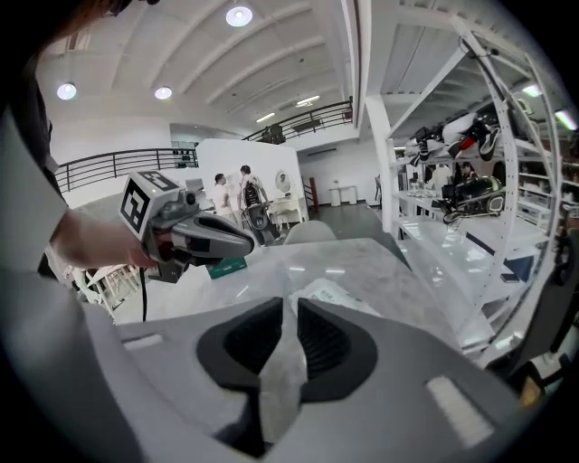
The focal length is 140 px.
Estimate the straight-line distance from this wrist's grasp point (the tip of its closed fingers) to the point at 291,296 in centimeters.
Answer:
24.4

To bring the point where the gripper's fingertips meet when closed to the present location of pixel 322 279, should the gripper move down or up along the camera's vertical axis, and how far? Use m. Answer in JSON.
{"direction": "down", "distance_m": 0.078}

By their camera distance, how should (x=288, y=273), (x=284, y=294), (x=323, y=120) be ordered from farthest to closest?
(x=323, y=120) > (x=288, y=273) > (x=284, y=294)

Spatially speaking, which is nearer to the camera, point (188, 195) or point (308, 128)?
point (188, 195)

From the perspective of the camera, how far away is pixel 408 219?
1778 millimetres

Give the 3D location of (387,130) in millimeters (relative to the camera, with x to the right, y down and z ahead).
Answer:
(1554, -1599, 1610)

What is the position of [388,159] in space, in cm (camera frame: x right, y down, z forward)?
(157.2, -113.8, 176.2)

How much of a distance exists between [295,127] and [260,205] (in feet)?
13.16

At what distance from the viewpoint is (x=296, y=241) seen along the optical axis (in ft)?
2.87

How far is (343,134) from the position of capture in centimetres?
381.5

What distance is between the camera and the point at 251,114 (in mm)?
5918

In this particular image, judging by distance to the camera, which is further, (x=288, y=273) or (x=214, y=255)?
(x=288, y=273)

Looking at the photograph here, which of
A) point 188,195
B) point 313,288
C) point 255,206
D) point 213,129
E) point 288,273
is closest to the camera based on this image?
point 188,195

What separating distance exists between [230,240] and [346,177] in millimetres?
5992

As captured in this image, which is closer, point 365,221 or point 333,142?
point 365,221

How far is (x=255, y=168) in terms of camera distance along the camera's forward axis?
3.71m

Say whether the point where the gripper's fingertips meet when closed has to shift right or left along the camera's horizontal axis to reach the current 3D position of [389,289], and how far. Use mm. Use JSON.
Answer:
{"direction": "right", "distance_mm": 260}

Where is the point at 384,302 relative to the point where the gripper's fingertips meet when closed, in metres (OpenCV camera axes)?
(0.224, 0.115, 0.152)

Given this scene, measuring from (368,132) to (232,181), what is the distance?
4765mm

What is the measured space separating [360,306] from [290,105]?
8610mm

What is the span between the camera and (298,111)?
19.283 ft

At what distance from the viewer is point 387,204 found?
2.05 meters

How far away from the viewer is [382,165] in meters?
1.87

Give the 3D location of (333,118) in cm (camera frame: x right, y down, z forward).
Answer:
(160.0, -419.8, 410.6)

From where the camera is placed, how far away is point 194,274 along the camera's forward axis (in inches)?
22.73

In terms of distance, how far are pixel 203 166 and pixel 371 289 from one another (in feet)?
19.43

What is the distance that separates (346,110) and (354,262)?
5.80 meters
